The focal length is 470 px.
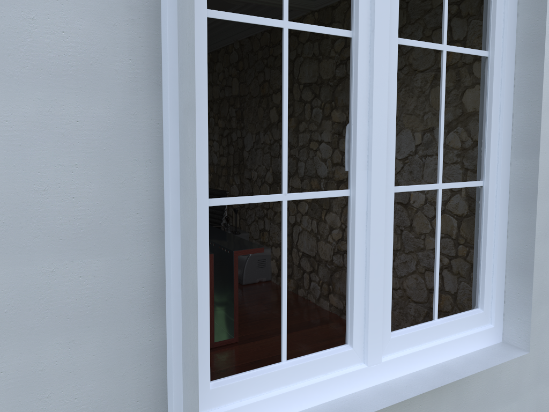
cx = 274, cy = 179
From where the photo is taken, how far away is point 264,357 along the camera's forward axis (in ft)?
11.4

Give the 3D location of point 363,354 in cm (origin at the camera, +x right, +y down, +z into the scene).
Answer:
(32, 64, 174)

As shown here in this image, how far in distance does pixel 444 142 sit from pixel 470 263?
81cm

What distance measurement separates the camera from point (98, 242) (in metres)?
1.35

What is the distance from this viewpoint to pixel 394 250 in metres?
3.66

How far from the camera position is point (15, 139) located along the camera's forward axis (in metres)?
1.23

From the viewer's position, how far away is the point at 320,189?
4.47 metres

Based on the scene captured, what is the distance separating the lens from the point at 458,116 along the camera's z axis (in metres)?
3.10

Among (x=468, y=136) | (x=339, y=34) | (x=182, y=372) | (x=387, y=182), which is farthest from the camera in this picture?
(x=468, y=136)

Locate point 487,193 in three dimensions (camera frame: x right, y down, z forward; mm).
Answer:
(914, 60, 2040)

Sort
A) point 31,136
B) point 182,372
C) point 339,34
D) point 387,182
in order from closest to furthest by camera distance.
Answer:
point 31,136
point 182,372
point 339,34
point 387,182

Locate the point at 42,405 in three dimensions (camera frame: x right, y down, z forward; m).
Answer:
(-0.64, 0.62, 1.31)

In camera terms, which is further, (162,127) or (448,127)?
(448,127)

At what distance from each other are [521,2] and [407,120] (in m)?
1.51

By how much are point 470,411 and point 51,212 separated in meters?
2.11

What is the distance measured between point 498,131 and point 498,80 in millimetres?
213

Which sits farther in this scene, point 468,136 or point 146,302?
point 468,136

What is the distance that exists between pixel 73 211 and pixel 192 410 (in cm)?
64

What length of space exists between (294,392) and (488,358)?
0.92 m

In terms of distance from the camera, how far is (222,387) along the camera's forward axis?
1.45 meters

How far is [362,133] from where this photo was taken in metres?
1.66

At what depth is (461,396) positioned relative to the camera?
2238 millimetres

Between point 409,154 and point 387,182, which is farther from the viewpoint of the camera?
point 409,154
